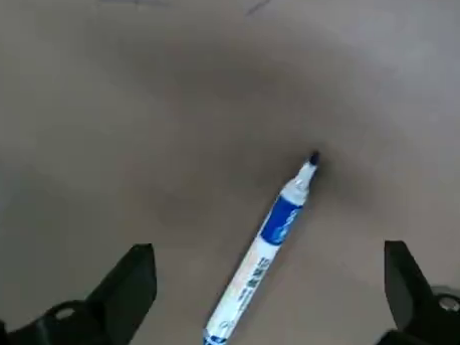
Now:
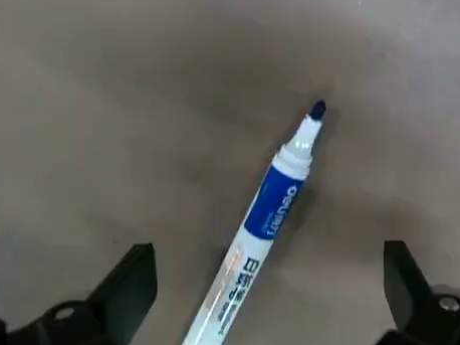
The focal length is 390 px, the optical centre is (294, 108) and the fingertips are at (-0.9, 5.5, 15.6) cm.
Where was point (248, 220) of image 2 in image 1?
[263, 231]
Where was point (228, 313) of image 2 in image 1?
[246, 295]
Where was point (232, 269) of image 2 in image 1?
[250, 264]
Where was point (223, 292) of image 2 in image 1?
[242, 281]
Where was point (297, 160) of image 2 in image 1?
[298, 192]
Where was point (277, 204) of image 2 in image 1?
[283, 222]
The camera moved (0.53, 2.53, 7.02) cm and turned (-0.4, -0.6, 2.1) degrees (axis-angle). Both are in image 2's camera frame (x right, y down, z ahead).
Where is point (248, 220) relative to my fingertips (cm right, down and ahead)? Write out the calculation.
Match in image 1: (263, 231)
Lens distortion: small
Corrected for the turn = (263, 231) rotated by (0.4, 0.6, -2.1) degrees = (272, 229)
Parallax in x = 272 − 248 = 24 px
Pixels from centre = 272 − 294 = -22 px
Depth = (focal length × move right − pixels from centre × move ahead) / parallax = (390 × 0.53 − (-22) × 7.02) / 24 = (206.7 − (-154.44)) / 24 = 361.14 / 24 = 15.0 cm
Right of the camera = (x − centre x) × depth / focal length = (248 − 294) × 15.0 / 390 = -1.8 cm
Down from the camera = (y − centre y) × depth / focal length = (220 − 108) × 15.0 / 390 = 4.3 cm
From the fingertips = (right, down, depth) − fingertips = (-1.8, 4.3, 15.0) − (-0.9, 5.5, 15.6) = (-0.9, -1.2, -0.6) cm
Between the fingers? maybe
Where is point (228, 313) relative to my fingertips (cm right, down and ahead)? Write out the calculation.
Match in image 1: (246, 295)
Lens distortion: small
Corrected for the turn = (246, 295) rotated by (0.4, 0.6, -2.1) degrees = (257, 293)
Parallax in x = 257 − 228 = 29 px
Pixels from centre = 257 − 294 = -37 px
Depth = (focal length × move right − pixels from centre × move ahead) / parallax = (390 × 0.53 − (-37) × 7.02) / 29 = (206.7 − (-259.74)) / 29 = 466.44 / 29 = 16.1 cm
Right of the camera = (x − centre x) × depth / focal length = (228 − 294) × 16.1 / 390 = -2.7 cm
Down from the camera = (y − centre y) × depth / focal length = (313 − 108) × 16.1 / 390 = 8.5 cm
From the fingertips = (right, down, depth) − fingertips = (-2.7, 8.5, 16.1) − (-0.9, 5.5, 15.6) = (-1.8, 3.0, 0.5) cm
Between the fingers? no
